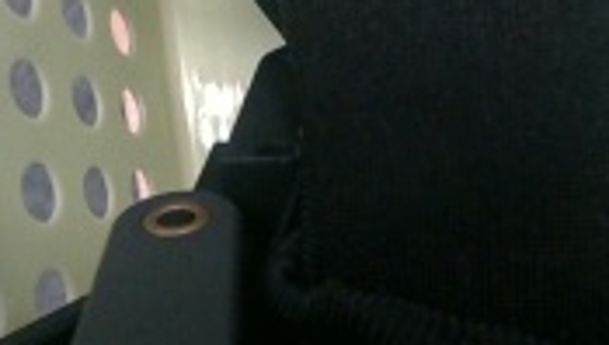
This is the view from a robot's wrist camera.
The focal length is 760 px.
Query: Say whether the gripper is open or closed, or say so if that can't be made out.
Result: can't be made out
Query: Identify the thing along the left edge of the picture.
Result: a pale panel with round holes
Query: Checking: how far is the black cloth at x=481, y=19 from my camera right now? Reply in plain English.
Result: Along the camera's viewing axis, the black cloth at x=481, y=19 is 2.5 in out.
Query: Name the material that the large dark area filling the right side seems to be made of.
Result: black fabric
